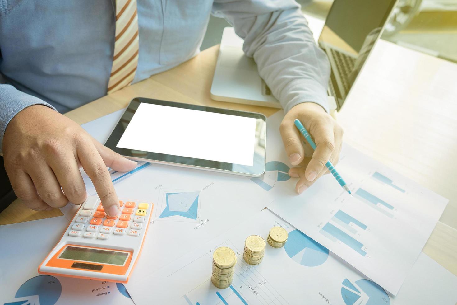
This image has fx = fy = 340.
open gripper how much for the orange and white calculator (inches)? -> 3.8
Depth to the white tablet, please. (Unit: inches) -> 20.3
Which is further off, the teal pen or the orange and white calculator? -> teal pen
Please tell me how long the orange and white calculator is. (Unit: inches) -> 5.4
How much does the white tablet measure along its longest side (inches)? -> 8.9
